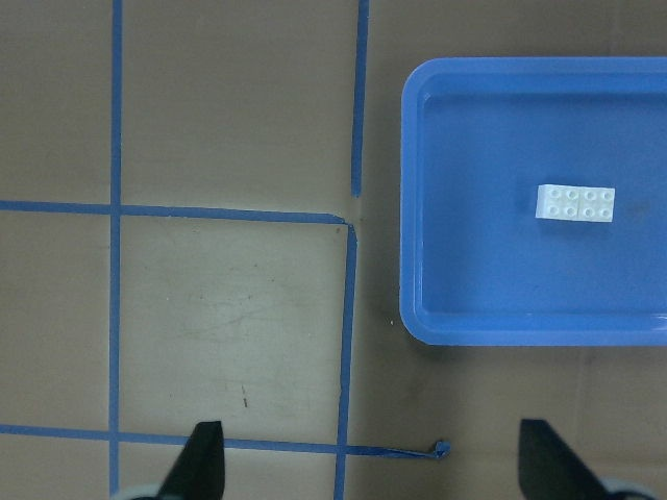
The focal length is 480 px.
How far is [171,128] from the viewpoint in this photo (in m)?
0.48

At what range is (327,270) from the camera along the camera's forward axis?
488 mm

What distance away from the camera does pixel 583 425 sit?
1.624ft

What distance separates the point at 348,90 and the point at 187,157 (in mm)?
173

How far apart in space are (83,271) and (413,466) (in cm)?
39.6

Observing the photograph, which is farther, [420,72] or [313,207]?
[313,207]

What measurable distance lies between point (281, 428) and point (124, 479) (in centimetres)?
18.0

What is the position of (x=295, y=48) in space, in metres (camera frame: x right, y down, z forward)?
(-0.039, -0.198, 0.469)

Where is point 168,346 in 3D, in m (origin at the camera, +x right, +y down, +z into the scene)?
(-0.174, 0.098, 0.500)

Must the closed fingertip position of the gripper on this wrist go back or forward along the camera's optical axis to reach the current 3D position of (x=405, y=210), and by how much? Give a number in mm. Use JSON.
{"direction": "forward", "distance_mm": 288}

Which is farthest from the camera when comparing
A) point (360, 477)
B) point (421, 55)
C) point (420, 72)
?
point (360, 477)

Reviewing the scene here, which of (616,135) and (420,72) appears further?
(616,135)

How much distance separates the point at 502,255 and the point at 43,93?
0.49 m

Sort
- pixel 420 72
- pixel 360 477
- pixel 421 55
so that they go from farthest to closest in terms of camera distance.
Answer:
pixel 360 477
pixel 421 55
pixel 420 72

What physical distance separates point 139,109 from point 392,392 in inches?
15.04

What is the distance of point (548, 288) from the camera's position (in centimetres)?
48.2

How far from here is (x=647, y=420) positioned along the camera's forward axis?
493 mm

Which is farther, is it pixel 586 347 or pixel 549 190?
pixel 586 347

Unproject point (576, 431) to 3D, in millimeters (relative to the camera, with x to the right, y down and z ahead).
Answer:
(247, 185, 496)

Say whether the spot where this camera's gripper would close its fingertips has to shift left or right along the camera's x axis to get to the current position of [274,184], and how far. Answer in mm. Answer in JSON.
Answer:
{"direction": "left", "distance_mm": 74}

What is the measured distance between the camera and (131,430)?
0.51 meters

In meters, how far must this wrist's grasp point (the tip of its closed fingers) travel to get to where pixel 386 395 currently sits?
0.35

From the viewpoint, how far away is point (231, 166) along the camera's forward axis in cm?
48.1

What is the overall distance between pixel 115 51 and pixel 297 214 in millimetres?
239

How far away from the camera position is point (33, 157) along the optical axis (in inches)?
19.13

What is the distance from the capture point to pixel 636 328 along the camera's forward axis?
0.46 m

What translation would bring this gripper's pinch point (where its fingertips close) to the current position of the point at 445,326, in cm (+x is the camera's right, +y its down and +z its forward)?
(9.5, 1.6, 31.3)
